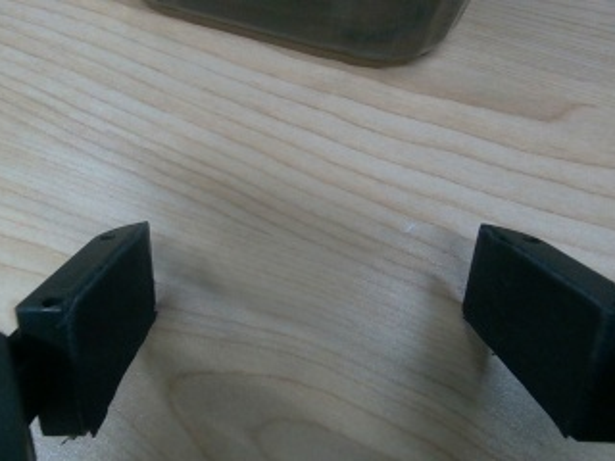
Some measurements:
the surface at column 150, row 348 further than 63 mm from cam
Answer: Yes.
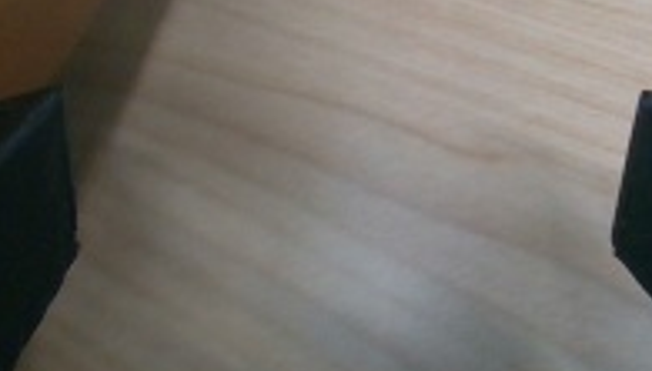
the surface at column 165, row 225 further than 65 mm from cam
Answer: Yes.
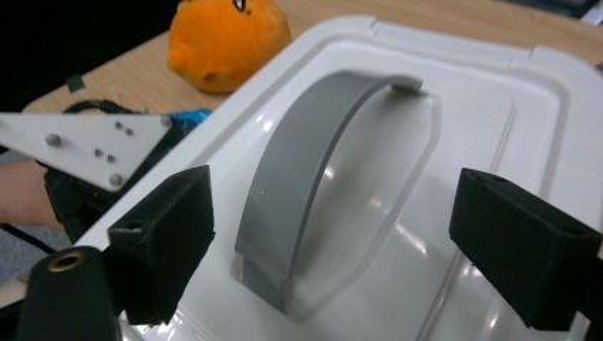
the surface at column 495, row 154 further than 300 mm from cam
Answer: No.
